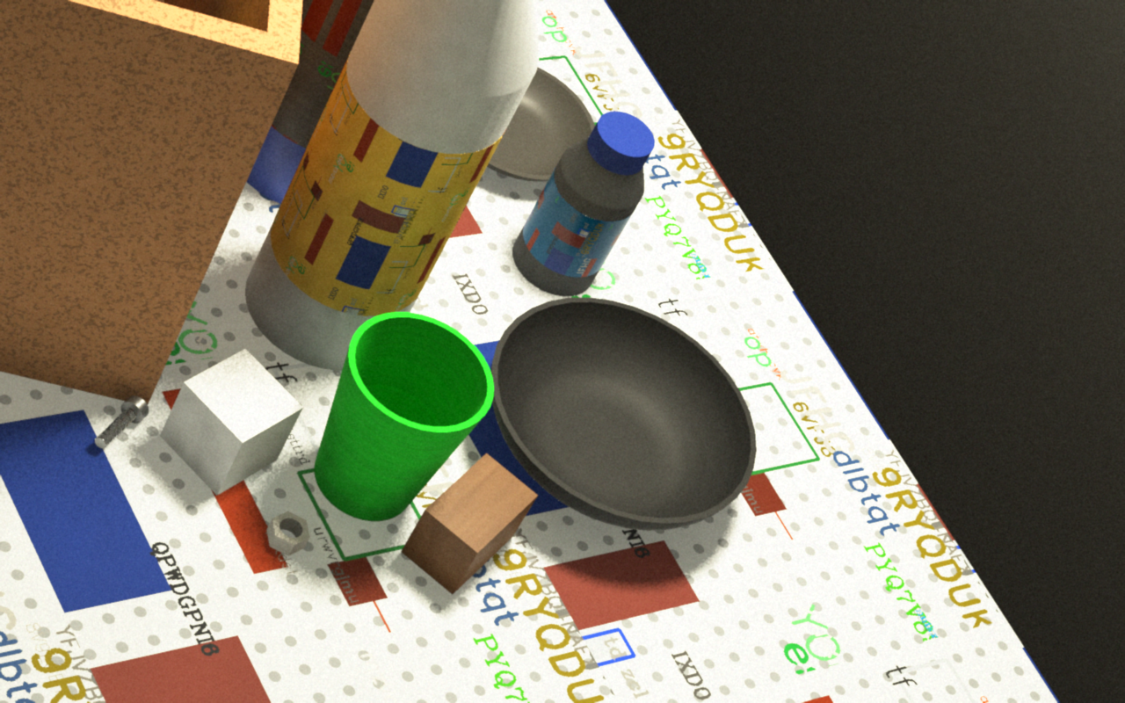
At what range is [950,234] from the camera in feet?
5.862

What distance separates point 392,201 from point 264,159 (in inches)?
5.76

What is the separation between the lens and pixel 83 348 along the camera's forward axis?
4.196ft

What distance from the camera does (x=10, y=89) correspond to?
1.165 metres

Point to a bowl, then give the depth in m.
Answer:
(621, 414), 1.412 m

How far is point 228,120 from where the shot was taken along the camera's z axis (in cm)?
118.0

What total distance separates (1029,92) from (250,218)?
20.87 inches

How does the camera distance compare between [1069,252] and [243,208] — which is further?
[1069,252]

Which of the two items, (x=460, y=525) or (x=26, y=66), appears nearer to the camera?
(x=26, y=66)

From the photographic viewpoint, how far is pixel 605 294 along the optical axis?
1.468 metres

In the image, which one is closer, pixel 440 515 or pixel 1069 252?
pixel 440 515

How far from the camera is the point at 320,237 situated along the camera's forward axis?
51.60 inches

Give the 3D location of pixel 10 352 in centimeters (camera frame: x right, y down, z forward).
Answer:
(-24.1, 0.1, 128.0)

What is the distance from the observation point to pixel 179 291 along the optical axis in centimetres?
125.3

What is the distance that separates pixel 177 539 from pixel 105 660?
75 millimetres

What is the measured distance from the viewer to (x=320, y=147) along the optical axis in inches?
51.00

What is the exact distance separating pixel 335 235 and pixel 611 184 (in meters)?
0.162

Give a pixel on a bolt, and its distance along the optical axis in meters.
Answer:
[128,415], 1.290 meters

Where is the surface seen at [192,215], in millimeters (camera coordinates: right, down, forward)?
(-154, -57, 1219)
